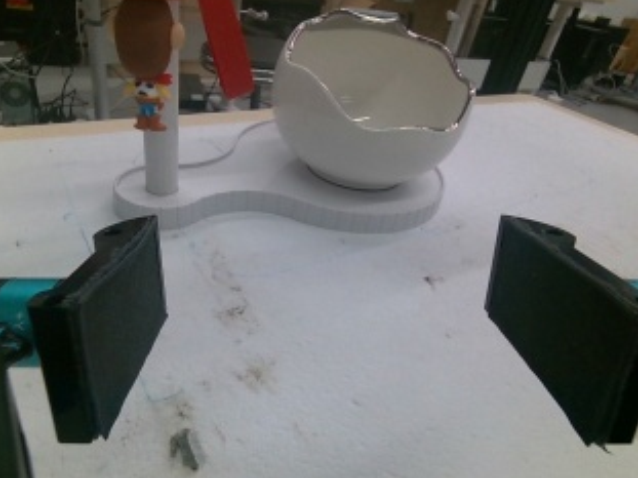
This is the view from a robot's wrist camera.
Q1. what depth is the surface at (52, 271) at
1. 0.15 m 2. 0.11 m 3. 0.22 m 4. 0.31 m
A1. 3. 0.22 m

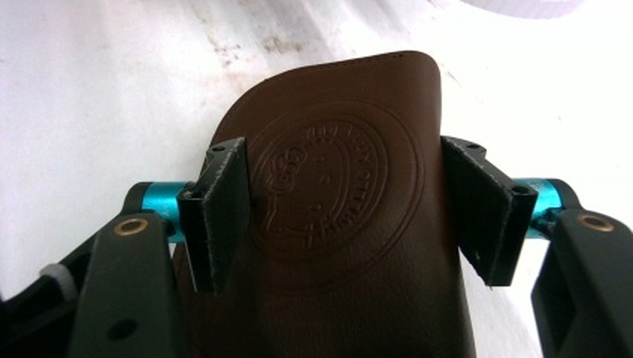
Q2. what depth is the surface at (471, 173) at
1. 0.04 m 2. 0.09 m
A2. 2. 0.09 m

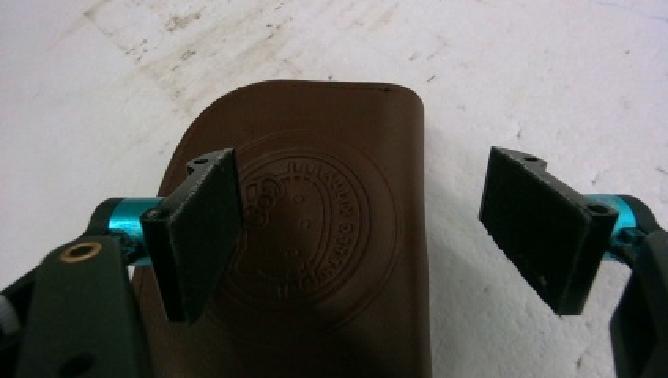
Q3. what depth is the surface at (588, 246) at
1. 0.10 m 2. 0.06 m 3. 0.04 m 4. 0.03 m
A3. 2. 0.06 m

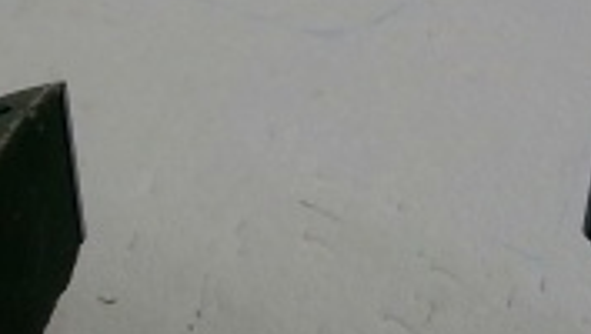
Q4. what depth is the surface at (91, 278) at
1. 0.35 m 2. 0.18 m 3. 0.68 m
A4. 2. 0.18 m

